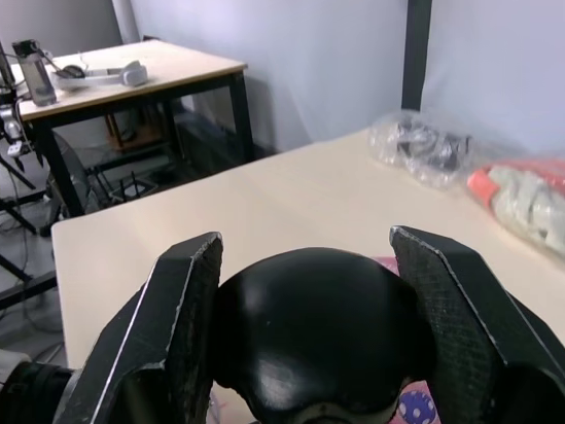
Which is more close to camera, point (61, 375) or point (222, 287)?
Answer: point (222, 287)
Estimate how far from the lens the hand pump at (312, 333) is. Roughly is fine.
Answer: 70 mm
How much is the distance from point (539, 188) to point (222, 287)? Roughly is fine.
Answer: 593 mm
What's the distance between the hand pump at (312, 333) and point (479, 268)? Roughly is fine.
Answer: 31 mm
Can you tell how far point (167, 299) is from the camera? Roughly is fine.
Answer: 65 mm
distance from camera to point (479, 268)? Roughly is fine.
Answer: 71 mm
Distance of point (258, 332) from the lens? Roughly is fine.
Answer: 72 mm
